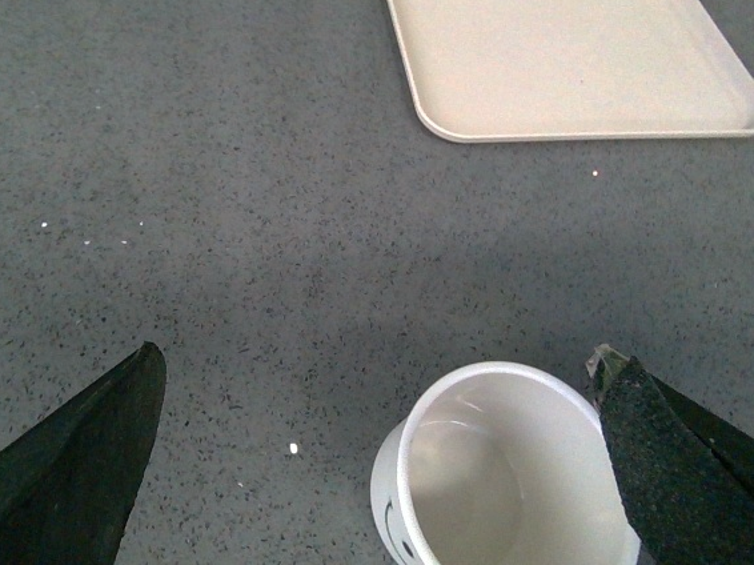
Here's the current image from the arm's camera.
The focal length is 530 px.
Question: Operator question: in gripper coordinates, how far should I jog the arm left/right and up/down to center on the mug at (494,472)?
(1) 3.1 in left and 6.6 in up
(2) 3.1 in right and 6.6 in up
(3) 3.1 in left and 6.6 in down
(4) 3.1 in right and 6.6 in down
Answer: 4

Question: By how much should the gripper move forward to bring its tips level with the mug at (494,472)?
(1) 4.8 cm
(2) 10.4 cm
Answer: 2

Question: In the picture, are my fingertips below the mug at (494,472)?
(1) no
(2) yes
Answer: 1

